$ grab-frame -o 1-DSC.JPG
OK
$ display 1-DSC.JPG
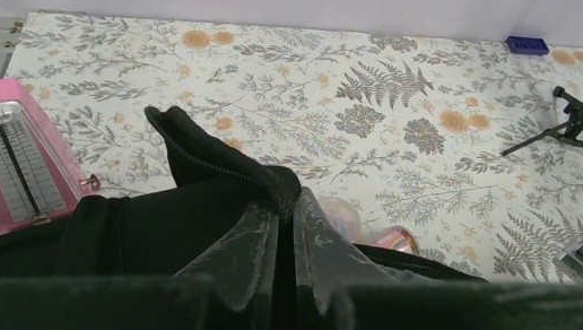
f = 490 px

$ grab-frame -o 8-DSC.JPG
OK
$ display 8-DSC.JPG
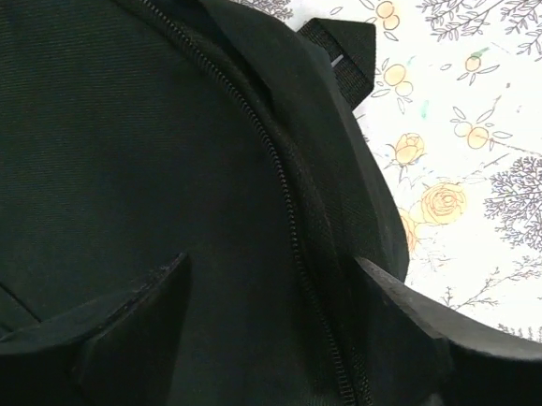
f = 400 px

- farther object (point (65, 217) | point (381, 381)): Point (65, 217).
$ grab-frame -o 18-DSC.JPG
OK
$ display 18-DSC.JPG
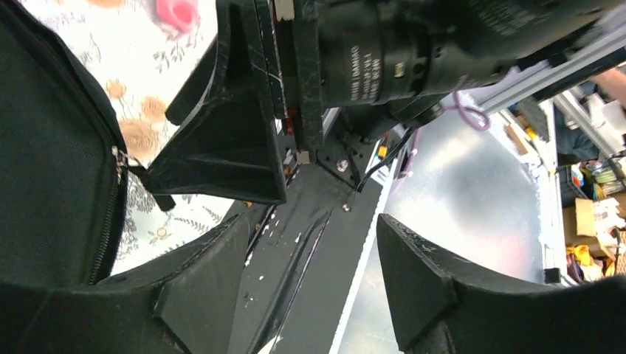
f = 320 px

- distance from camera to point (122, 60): 31.3 centimeters.
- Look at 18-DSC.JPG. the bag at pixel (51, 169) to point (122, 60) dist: 19.3 centimeters.
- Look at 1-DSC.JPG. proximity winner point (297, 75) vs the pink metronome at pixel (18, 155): The pink metronome at pixel (18, 155).
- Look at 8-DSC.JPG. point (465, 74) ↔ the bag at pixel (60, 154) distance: 21.6 centimeters.
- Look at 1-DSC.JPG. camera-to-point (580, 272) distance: 41.9 centimeters.
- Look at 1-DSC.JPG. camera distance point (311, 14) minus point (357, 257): 64.0 centimeters.
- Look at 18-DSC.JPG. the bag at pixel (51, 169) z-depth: 16.6 centimeters.
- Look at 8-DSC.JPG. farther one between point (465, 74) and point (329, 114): Point (465, 74).
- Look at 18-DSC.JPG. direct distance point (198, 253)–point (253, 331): 22.7 centimeters.
